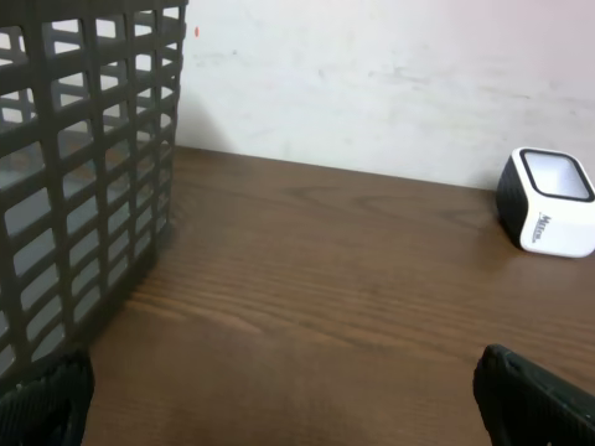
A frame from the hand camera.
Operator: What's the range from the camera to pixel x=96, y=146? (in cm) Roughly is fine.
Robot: About 21cm
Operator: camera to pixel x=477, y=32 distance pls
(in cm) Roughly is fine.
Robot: About 51cm
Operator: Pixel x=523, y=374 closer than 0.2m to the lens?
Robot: Yes
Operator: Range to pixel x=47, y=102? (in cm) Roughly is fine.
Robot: About 17cm
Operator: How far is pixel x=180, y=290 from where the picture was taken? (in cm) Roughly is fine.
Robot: About 35cm
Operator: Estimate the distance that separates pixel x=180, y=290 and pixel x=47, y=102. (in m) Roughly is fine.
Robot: About 0.21m
